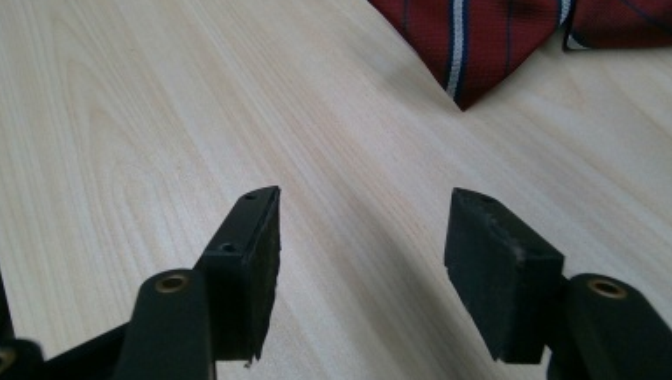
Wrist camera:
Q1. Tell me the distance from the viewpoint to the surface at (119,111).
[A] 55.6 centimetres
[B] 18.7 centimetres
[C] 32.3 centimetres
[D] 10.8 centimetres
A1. B

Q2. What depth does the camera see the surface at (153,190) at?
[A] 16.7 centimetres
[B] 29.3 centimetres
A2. A

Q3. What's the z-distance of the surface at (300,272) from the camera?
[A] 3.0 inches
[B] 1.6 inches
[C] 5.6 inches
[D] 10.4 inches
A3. C

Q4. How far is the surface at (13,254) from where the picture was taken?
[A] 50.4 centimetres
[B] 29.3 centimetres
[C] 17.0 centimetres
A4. C

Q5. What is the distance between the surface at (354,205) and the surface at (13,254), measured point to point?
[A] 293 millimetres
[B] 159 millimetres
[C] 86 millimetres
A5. B

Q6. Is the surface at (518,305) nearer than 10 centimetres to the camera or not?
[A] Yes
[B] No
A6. A

